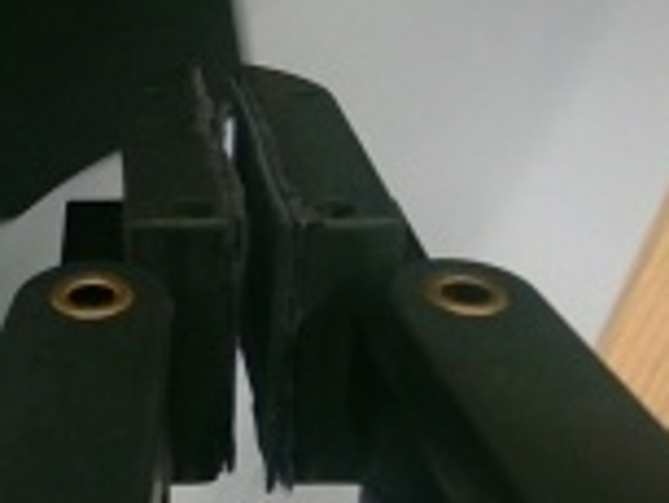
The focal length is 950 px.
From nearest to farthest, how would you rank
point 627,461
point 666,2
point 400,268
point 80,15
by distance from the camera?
point 627,461 → point 400,268 → point 80,15 → point 666,2

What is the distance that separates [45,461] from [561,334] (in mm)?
40

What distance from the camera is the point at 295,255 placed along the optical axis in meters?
0.085

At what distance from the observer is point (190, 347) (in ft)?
0.286

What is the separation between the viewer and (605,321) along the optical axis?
17.8 cm

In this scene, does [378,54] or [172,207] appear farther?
[378,54]

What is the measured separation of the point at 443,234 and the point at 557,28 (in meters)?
0.056

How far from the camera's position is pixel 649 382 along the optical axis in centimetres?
18.5

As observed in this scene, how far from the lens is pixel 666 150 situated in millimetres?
195

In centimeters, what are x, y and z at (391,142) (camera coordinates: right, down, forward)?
(1.0, -2.0, 17.7)

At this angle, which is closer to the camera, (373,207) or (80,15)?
(373,207)

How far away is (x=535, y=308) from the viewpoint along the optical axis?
8.0cm

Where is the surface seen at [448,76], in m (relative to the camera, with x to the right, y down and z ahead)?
(0.021, -0.034, 0.186)

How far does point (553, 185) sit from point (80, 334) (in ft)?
0.420

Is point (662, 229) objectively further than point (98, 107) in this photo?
Yes

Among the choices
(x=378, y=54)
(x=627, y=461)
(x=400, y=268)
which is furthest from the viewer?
(x=378, y=54)

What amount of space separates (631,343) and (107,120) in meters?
0.103

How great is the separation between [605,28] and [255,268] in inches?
5.30

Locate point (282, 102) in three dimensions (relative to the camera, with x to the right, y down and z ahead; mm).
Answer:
(-6, -17, 108)

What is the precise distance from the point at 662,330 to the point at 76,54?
0.387 feet

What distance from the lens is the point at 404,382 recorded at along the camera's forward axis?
0.076 m

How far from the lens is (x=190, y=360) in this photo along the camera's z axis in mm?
88

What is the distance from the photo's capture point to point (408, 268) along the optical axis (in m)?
0.084
